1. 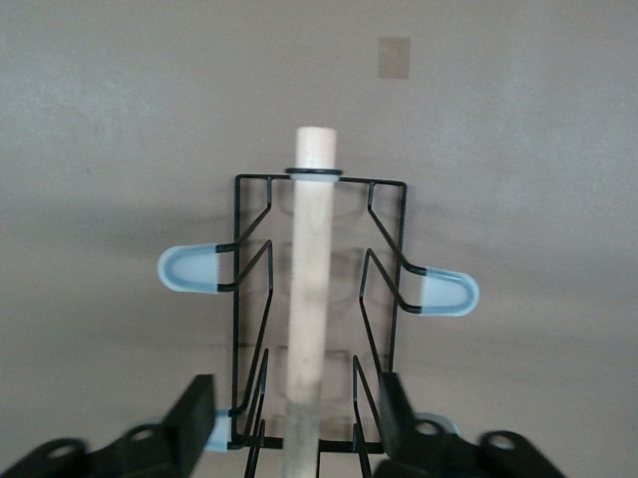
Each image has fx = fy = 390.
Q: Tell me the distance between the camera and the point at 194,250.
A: 16 cm
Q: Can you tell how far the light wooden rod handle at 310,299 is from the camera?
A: 15 cm
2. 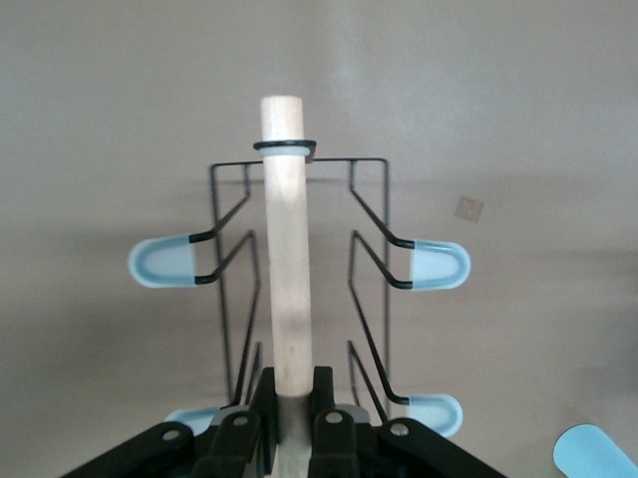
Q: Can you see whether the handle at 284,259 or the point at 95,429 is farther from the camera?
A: The point at 95,429
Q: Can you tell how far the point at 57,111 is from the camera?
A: 37 cm
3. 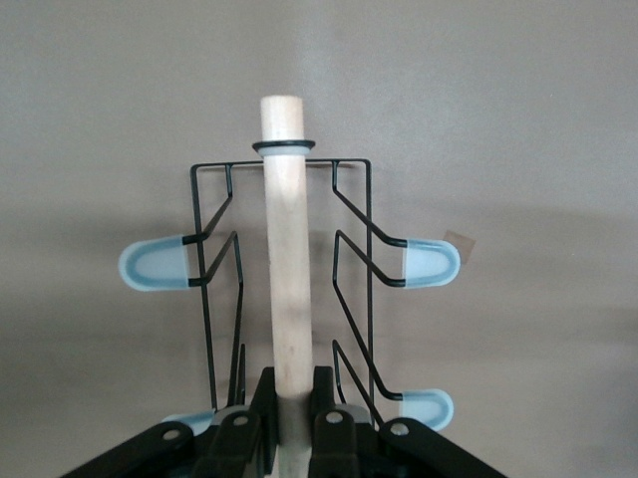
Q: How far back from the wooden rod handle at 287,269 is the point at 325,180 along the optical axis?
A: 18 cm
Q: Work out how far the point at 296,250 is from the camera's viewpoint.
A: 14 cm
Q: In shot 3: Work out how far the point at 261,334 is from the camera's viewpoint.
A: 33 cm
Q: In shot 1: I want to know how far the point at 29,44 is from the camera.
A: 29 cm
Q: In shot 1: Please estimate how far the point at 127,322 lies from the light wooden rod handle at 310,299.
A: 24 cm
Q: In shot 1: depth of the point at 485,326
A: 32 cm
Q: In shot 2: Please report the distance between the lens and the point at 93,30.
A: 36 cm
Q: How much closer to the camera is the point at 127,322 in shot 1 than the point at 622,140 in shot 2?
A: 11 cm
